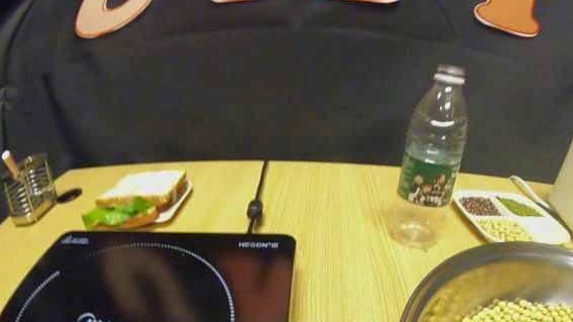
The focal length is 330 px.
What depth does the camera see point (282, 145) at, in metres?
Around 0.695 m.

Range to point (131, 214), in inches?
15.3 in, roughly.

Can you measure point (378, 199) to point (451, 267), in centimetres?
26.5 cm

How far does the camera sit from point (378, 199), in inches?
The camera is 17.8 in from point (378, 199).

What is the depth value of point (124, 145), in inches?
Estimated at 29.0 in.

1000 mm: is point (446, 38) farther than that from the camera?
No

